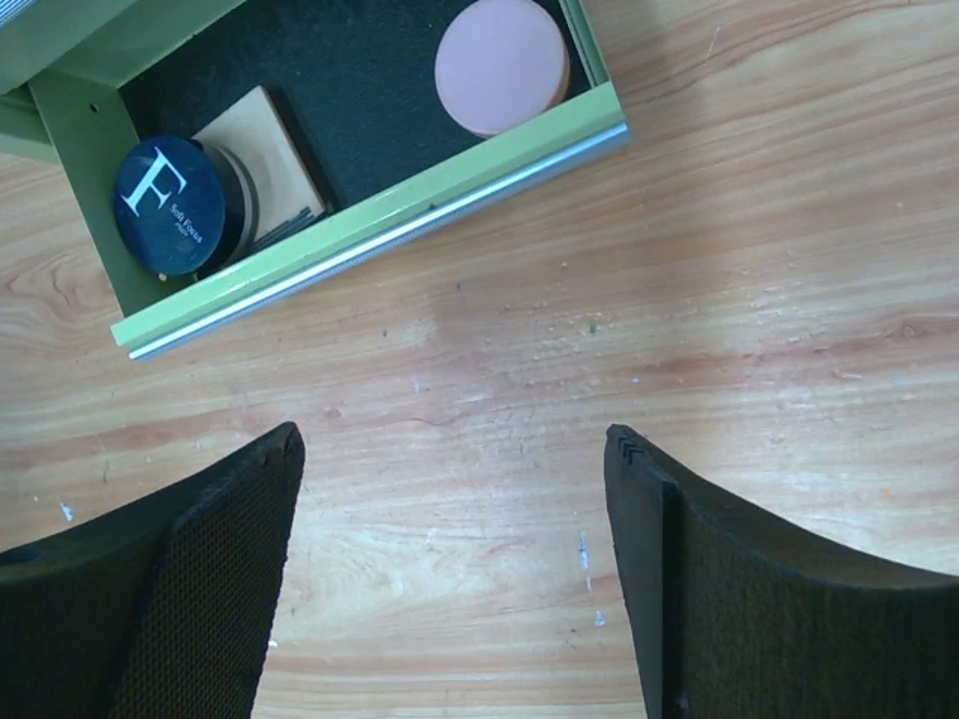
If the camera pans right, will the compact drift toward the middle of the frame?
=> no
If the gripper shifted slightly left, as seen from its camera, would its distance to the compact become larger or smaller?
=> smaller
